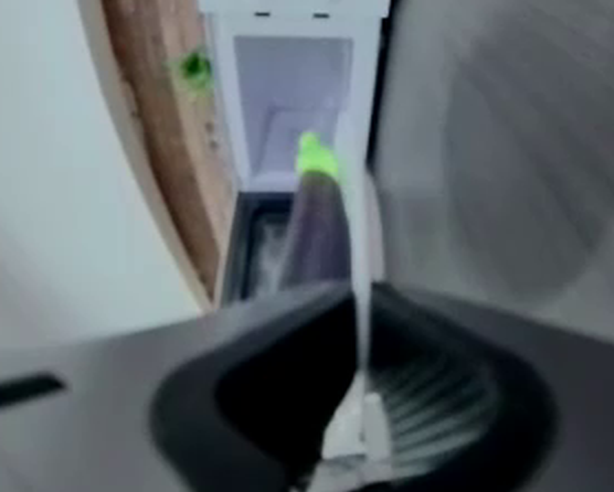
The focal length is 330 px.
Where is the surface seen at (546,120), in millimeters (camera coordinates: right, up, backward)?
(98, 45, -106)

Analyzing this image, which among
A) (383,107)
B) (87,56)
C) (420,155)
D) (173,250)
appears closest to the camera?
(420,155)

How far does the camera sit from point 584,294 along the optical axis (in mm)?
99

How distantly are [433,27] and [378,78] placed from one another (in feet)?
0.86

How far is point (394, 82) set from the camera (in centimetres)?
37.1

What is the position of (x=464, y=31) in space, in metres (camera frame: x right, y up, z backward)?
(0.101, 0.133, -0.165)

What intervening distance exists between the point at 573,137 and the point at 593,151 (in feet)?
0.04

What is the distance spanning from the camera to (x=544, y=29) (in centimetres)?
9.3

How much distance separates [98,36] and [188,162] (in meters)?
0.50

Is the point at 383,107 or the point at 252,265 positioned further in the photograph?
the point at 252,265

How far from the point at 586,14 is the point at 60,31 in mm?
974

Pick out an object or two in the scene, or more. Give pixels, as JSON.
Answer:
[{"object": "plate", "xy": [363, 252]}, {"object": "eggplant", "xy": [303, 226]}, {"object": "white microwave", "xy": [290, 43]}]

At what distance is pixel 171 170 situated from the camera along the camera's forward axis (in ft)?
3.72

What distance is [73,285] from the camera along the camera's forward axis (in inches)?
66.69

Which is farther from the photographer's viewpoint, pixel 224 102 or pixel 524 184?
pixel 224 102

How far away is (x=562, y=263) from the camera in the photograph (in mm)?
111

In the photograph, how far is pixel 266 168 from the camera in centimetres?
62.1

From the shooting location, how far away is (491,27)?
133 mm
